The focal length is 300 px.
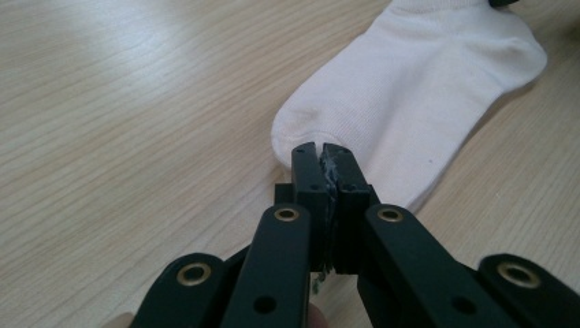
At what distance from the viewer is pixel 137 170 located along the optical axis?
131 millimetres

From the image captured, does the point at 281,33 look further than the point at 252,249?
Yes

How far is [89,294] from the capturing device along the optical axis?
0.341 feet

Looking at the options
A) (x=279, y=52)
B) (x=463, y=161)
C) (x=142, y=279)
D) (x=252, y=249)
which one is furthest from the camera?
(x=279, y=52)

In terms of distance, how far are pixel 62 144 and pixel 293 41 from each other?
0.135 m

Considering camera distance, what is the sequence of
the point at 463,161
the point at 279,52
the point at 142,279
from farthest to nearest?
the point at 279,52, the point at 463,161, the point at 142,279

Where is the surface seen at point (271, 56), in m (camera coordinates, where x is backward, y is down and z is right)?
(-0.175, -0.063, -0.011)

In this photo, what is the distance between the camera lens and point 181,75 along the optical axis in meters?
0.162

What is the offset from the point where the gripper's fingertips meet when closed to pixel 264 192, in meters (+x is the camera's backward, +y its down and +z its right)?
(-0.016, 0.005, -0.021)

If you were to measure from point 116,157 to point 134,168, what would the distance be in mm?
11

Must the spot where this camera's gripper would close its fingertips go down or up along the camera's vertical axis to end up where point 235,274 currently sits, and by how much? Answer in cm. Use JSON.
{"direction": "down", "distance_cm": 1.7}

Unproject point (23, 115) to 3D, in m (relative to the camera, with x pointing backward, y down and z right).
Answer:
(-0.142, -0.023, -0.128)

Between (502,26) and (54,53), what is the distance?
0.265m

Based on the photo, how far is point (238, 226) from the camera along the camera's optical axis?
12.1 cm

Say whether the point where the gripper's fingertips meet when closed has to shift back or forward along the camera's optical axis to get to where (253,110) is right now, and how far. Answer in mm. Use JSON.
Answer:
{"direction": "forward", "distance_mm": 39}

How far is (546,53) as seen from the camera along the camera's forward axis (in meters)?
0.193

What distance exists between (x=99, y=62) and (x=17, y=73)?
0.039 metres

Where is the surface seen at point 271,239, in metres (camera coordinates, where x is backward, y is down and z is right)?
(-0.064, 0.016, -0.004)

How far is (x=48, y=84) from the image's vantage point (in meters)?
0.152

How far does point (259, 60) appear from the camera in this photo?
0.564 ft

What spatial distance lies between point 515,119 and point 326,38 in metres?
0.117

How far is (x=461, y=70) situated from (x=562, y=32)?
0.364 feet

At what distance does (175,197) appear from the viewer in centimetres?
12.5

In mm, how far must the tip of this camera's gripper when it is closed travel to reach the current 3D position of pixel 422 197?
45

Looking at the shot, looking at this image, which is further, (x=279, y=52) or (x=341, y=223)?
(x=279, y=52)

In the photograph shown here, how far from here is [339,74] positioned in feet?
0.483

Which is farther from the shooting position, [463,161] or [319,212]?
[463,161]
